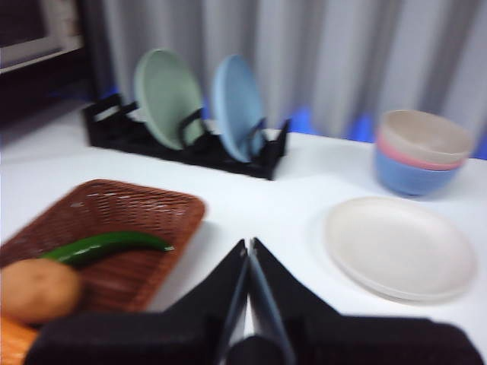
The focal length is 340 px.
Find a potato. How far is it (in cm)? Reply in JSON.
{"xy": [41, 288], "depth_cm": 32.5}
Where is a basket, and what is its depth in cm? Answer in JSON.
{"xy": [122, 281], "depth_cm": 40.8}
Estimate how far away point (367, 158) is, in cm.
73.2
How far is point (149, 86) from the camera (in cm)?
63.8
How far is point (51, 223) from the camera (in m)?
0.431
